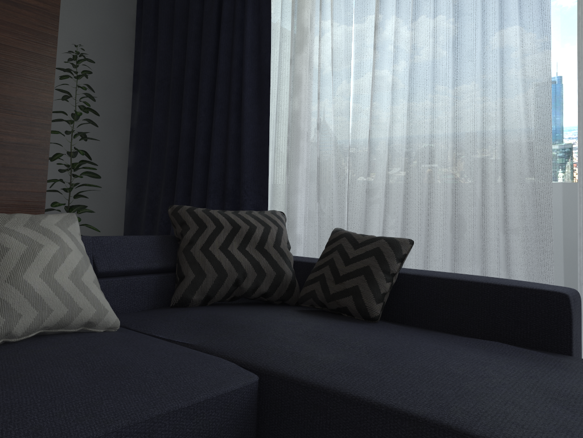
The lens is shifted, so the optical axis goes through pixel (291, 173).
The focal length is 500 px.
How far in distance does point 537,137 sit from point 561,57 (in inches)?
16.5

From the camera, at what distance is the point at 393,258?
201 centimetres

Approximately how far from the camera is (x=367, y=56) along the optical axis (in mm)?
3027

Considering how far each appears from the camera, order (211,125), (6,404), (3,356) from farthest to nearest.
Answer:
(211,125), (3,356), (6,404)

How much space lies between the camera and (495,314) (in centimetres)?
181

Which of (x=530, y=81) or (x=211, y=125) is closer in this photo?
(x=530, y=81)

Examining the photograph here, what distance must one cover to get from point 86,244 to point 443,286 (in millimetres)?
1384

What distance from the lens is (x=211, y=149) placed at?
363 cm

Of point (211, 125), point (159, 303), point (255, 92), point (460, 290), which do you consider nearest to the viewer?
point (460, 290)

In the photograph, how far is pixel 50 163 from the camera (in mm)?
3835

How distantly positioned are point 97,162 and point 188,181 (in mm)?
864

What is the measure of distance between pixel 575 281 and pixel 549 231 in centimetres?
26

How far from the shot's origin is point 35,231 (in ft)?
5.34

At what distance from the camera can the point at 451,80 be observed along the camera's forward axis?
2695 millimetres

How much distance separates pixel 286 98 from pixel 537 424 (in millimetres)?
2631

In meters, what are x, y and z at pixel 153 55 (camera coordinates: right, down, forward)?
(-1.18, -1.01, 4.28)

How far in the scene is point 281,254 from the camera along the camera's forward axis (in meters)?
2.29

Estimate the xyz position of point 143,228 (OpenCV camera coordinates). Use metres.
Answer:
(-1.21, 0.45, 4.11)

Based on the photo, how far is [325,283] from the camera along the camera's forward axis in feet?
6.75

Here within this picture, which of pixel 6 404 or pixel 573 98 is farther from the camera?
pixel 573 98

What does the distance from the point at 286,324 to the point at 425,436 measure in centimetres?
72

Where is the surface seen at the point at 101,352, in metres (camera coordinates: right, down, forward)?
(-0.53, 0.49, 1.39)

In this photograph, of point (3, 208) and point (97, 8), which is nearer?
point (3, 208)
